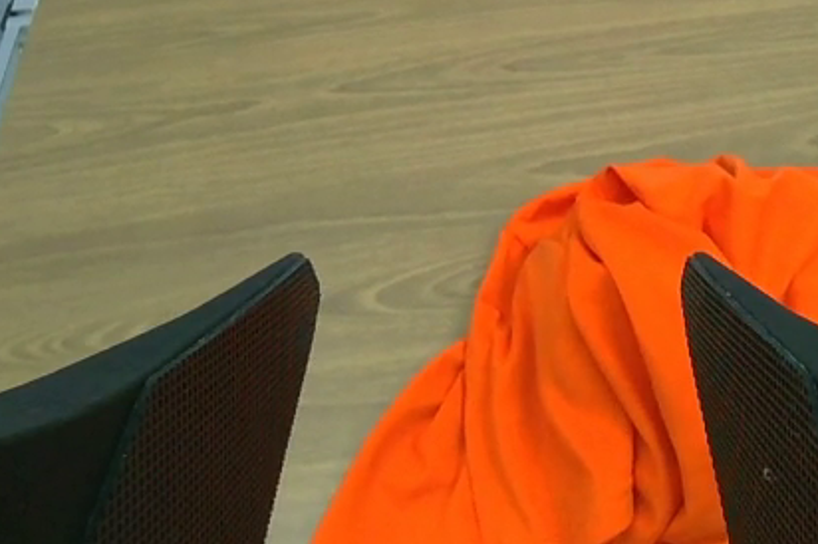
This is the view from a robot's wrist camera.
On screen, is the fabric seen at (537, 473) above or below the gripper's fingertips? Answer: below
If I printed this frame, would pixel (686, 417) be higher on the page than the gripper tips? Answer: no
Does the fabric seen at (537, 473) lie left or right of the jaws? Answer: right
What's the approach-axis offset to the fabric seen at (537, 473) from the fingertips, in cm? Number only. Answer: 4.1
